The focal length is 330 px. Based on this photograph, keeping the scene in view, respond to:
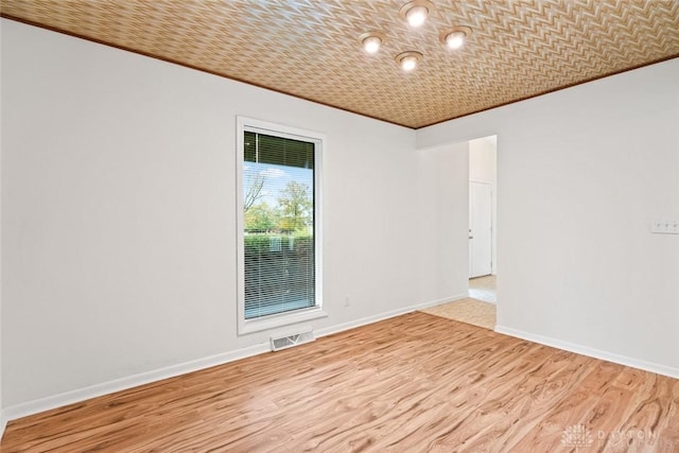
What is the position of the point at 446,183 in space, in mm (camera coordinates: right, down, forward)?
(1632, -666, 5039)

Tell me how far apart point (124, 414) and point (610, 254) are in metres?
4.08

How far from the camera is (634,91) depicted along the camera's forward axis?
2.84m

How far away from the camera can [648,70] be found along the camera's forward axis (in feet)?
9.05

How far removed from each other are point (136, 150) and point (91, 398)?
1.85 metres

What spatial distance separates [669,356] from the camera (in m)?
2.67

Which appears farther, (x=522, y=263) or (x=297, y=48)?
(x=522, y=263)

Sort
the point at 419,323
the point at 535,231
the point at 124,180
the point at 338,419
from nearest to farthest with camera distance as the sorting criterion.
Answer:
the point at 338,419 → the point at 124,180 → the point at 535,231 → the point at 419,323

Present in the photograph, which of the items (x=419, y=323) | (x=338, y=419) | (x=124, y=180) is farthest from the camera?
(x=419, y=323)

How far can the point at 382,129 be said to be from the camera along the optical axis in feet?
14.0

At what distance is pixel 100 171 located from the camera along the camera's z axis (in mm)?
2414

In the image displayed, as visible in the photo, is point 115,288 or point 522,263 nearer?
point 115,288

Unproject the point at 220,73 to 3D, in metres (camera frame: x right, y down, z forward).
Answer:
(-1.06, -1.35, 2.92)

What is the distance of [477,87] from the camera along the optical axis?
3215 millimetres

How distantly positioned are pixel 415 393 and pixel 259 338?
1554 mm

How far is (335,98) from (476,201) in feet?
16.1

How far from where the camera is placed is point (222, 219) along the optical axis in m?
2.98

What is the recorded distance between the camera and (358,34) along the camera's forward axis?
2.32 meters

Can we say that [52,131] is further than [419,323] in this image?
No

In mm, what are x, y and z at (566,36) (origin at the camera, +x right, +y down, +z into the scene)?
(1607, -1347, 2336)

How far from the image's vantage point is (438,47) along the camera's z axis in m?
2.47

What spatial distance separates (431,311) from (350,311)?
135 centimetres

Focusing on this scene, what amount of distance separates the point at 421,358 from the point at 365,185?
205 cm
